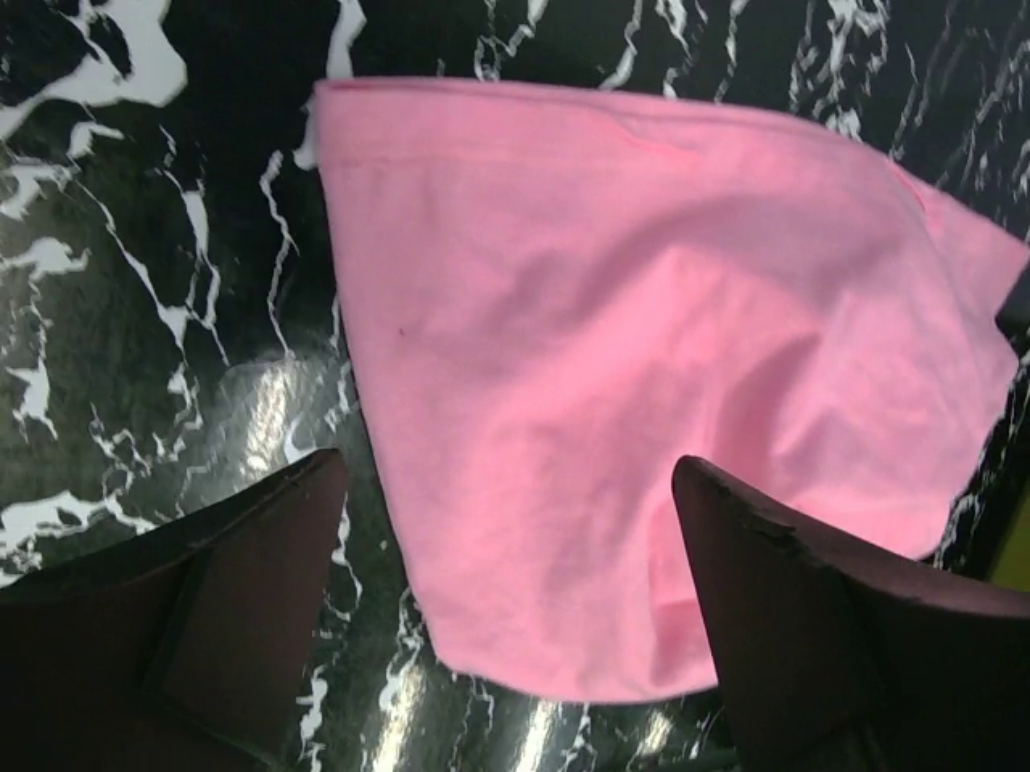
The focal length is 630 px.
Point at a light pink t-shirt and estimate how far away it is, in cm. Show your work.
Pixel: (599, 288)
Endpoints: (631, 700), (677, 102)
Size in the image = √((677 − 631)² + (700 − 102)²) = 600 px
Physical size ≈ 27.1 cm
Distance from the camera = focal length × physical size ÷ size in the image = 630 × 27.1 ÷ 600 = 28.5 cm
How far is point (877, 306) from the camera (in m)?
0.279
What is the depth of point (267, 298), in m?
0.199
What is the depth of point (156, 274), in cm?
18.2
